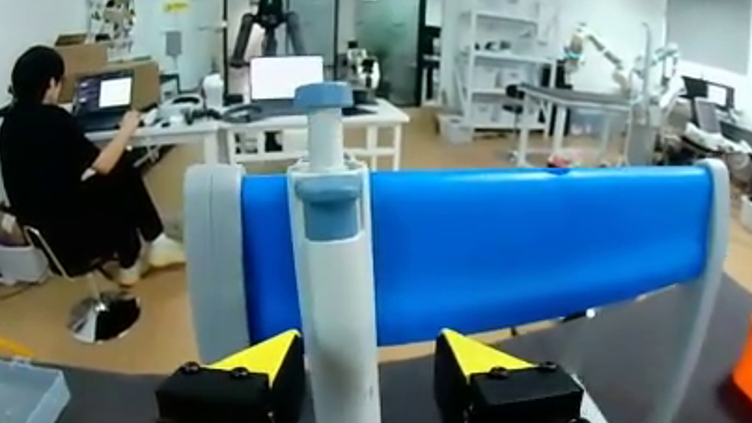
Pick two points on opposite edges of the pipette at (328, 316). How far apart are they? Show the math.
Actual size: about 2.4 cm
Edge pixels: (300, 319), (376, 313)
Apparent size = sqrt((376 - 300)^2 + (319 - 313)^2) = 76 px
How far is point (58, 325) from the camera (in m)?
1.296
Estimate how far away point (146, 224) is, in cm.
163.4
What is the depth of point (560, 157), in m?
2.750
